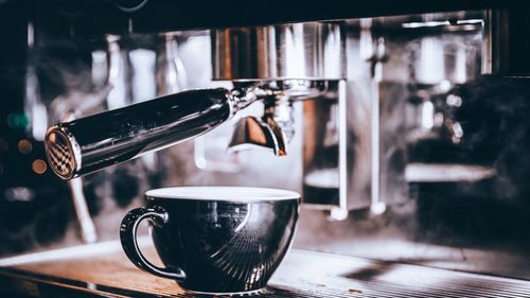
(1) Tell me the distance between the camera and the dark ceramic cup at [215, 235].
Solution: 0.683 m.
(2) The length of the dark ceramic cup at [215, 235] is what?
Solution: 0.103 m.
(3) How wide do my fingers need to spread to hold the cup handle at [133, 241]?
Solution: 0.030 m.
